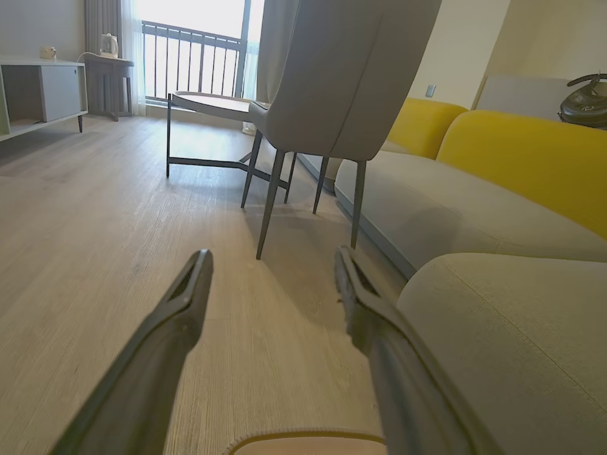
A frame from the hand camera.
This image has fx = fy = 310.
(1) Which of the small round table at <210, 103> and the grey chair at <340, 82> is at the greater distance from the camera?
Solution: the small round table
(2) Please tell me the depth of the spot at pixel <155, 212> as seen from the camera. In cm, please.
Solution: 130.6 cm
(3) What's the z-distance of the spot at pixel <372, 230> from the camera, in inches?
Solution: 55.6 in
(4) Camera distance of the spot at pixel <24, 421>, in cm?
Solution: 49.9 cm
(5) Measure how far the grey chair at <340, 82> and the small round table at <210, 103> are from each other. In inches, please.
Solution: 30.2 in
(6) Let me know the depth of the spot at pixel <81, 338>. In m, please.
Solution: 0.677 m
